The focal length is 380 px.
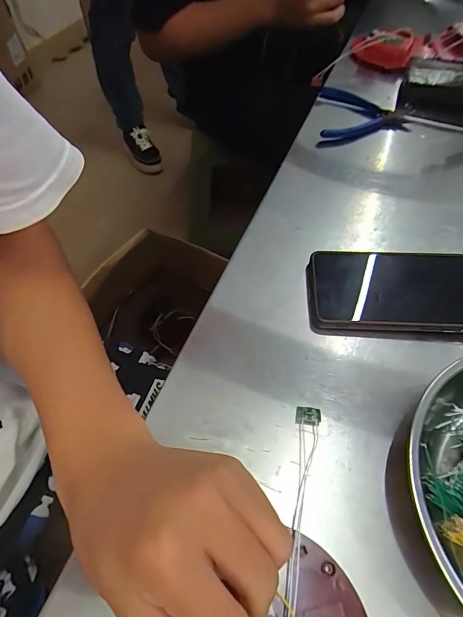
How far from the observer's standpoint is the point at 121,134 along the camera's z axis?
5.600 ft

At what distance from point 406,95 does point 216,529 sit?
547 mm

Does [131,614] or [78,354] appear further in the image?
[78,354]

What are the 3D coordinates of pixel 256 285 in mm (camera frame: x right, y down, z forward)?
(25, -23, 382)

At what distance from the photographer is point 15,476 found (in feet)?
1.13

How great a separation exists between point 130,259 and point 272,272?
624 millimetres

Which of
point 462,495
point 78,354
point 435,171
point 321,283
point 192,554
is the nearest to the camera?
point 192,554

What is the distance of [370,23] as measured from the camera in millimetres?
648

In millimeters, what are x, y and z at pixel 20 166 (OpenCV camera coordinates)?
(-119, -80, 216)

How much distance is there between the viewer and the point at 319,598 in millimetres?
215

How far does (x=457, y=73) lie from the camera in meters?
0.52

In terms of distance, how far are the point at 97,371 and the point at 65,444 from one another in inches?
2.20

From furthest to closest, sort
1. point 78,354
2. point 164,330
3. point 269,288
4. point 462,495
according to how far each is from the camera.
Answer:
point 164,330 > point 269,288 > point 78,354 > point 462,495

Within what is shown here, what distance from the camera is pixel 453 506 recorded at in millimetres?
235

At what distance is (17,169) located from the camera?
216 millimetres

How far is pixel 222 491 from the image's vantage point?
0.610 feet

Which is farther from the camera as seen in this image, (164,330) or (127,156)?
(127,156)

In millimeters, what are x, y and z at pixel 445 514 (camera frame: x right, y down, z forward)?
(133, 128, 237)

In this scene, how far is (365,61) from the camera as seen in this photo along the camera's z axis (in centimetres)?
55.5

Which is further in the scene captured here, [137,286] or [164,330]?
[164,330]

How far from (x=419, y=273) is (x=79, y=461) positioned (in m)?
0.30

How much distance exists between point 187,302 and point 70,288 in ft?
2.50

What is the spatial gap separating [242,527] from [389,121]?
49.3cm
